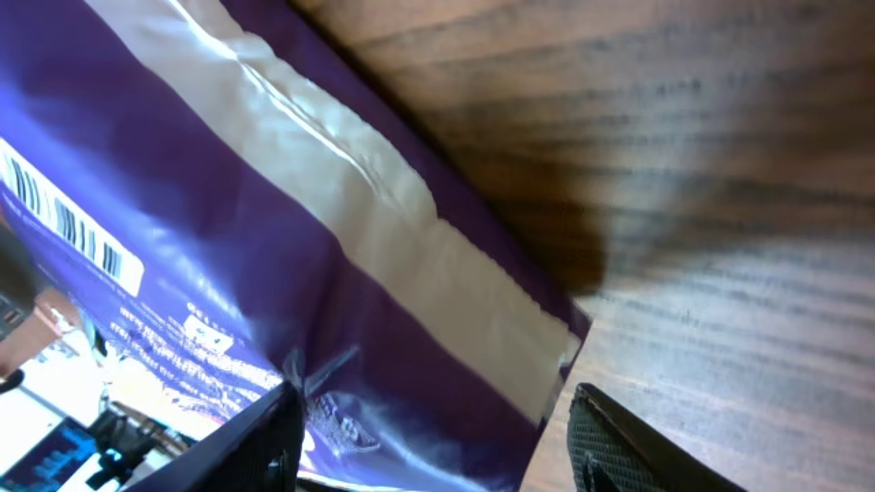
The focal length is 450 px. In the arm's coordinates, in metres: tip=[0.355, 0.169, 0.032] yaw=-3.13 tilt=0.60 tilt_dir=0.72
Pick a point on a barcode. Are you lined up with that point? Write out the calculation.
Barcode: pixel (44, 198)
Going straight down, the gripper lands at: (432, 407)
Gap right in the picture ≈ -0.080 m
Gap up in the picture ≈ 0.036 m
Picture right, in the arm's axes = (cos(yaw), sin(yaw)) = (cos(-3.13), sin(-3.13)) = (-1.000, -0.012)
Picture up, in the arm's axes = (-sin(yaw), cos(yaw)) = (0.012, -1.000)
Move = gap right × picture right + gap up × picture up = -0.080 × (-1.000, -0.012) + 0.036 × (0.012, -1.000) = (0.080, -0.035) m
Goal = tip + move = (0.355, 0.169) + (0.080, -0.035) = (0.435, 0.134) m
Distance to move = √(0.080² + (-0.035)²) = 0.087 m
Lined up (within 0.02 m)? 0.087 ≥ 0.02, so no
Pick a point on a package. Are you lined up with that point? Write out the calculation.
Package: pixel (275, 250)
Going straight down, the gripper lands at: (432, 407)
Gap right in the picture ≈ -0.034 m
Gap up in the picture ≈ 0.031 m
Picture right, in the arm's axes = (cos(yaw), sin(yaw)) = (cos(-3.13), sin(-3.13)) = (-1.000, -0.012)
Picture up, in the arm's axes = (-sin(yaw), cos(yaw)) = (0.012, -1.000)
Move = gap right × picture right + gap up × picture up = -0.034 × (-1.000, -0.012) + 0.031 × (0.012, -1.000) = (0.034, -0.031) m
Goal = tip + move = (0.355, 0.169) + (0.034, -0.031) = (0.389, 0.138) m
Distance to move = √(0.034² + (-0.031)²) = 0.046 m
Lined up (within 0.02 m)? 0.046 ≥ 0.02, so no
